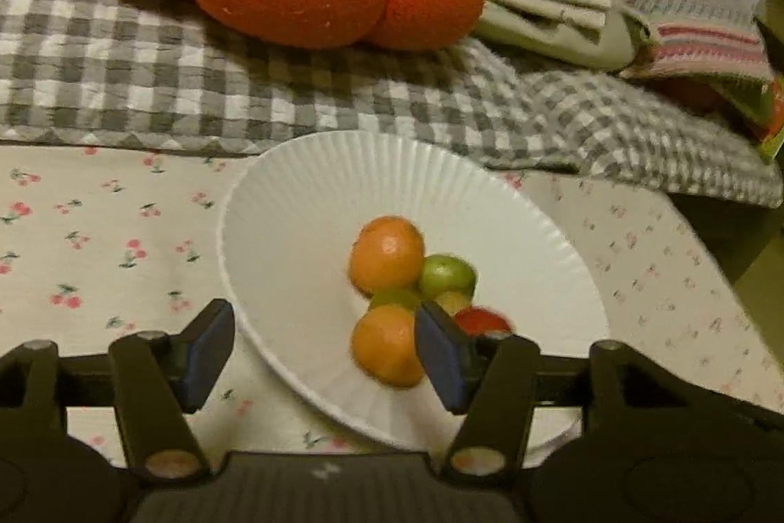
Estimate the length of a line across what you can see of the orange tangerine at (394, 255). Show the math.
Actual size: about 3.7 cm
Endpoints: (350, 255), (424, 255)
Size in pixels = 424 - 350 = 74 px
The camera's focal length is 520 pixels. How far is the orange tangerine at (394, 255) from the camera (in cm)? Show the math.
Depth = focal length * actual size / size in pixels = 520 * 3.7 / 74 = 26.0 cm
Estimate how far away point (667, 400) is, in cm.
6.9
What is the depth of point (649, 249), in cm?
38.0
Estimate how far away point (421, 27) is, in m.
0.354
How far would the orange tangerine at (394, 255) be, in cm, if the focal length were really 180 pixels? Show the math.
Depth = focal length * actual size / size in pixels = 180 * 3.7 / 74 = 9.0 cm
